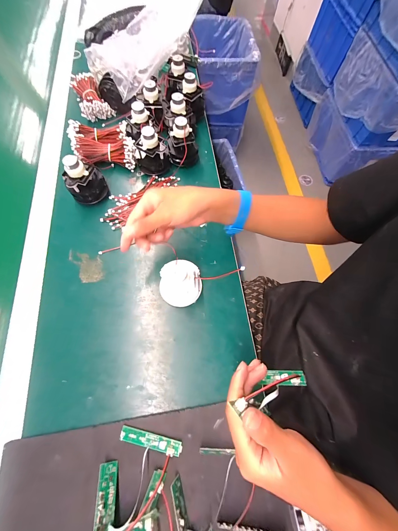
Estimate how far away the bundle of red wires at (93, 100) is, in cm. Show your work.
Endpoints: (74, 75), (102, 120)
True size ~ 12.8 cm
Size in the image = sqrt((102 - 74)**2 + (120 - 75)**2) = 53 px
Focal length ~ 210 px
Distance = focal length * true size / size in the image = 210 * 12.8 / 53 = 50.7 cm
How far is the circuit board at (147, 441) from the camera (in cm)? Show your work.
Endpoints: (120, 432), (181, 451)
True size ~ 8.6 cm
Size in the image = sqrt((181 - 120)**2 + (451 - 432)**2) = 64 px
Distance = focal length * true size / size in the image = 210 * 8.6 / 64 = 28.2 cm
